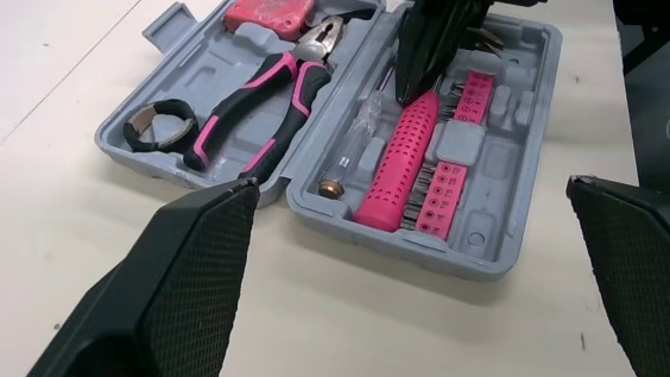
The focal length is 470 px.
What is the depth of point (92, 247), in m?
0.249
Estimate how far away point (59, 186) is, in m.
0.277
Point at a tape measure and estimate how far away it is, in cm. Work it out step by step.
Position in the image: (271, 0)
Endpoints: (235, 0), (311, 13)
Apparent size = √((311 - 235)² + (13 - 0)²) = 77 px
Real size ≈ 6.0 cm
Distance from the camera = focal length · real size / apparent size = 470 · 6.0 / 77 = 36.6 cm
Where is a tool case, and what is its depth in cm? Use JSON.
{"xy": [493, 262], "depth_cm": 22.1}
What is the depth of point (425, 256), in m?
0.218
